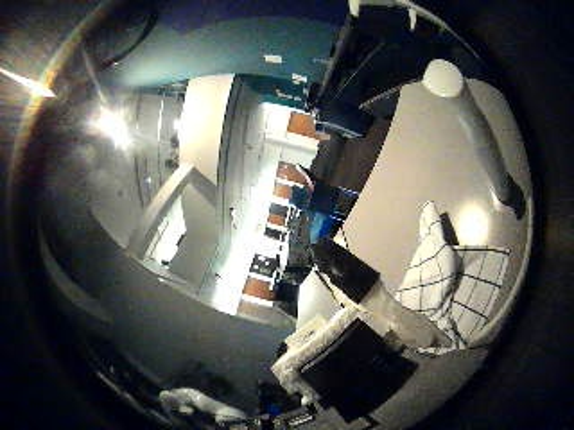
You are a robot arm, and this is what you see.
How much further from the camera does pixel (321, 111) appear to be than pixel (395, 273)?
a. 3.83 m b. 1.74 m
b
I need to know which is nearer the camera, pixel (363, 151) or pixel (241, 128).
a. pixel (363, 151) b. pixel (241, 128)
a
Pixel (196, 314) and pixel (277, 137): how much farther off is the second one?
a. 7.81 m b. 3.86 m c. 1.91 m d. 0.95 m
b
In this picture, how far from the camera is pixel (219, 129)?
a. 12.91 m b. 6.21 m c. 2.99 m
c
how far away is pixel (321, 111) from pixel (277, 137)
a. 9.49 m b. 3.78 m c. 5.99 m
b
